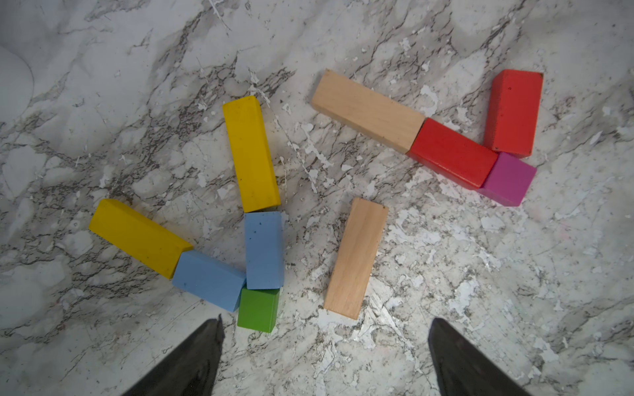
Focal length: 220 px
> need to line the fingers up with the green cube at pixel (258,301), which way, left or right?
Left.
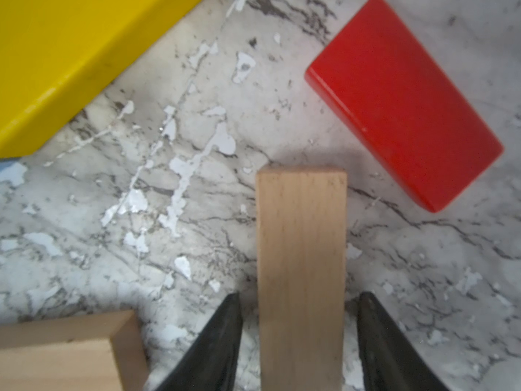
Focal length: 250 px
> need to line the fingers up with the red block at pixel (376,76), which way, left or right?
Right.
